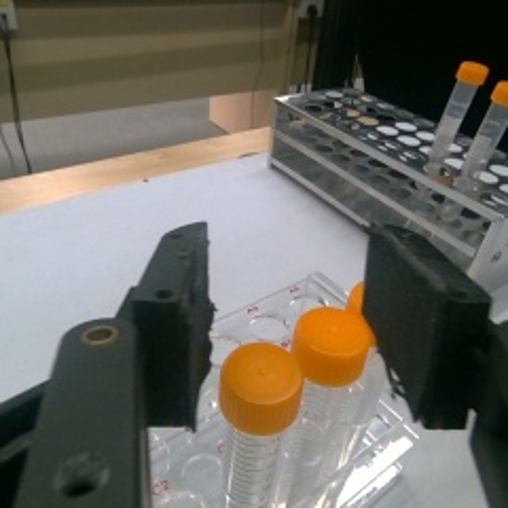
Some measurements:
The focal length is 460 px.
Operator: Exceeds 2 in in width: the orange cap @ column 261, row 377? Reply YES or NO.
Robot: NO
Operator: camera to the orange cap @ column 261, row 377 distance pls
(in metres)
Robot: about 0.111 m
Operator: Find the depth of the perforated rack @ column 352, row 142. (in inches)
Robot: about 14.7 in
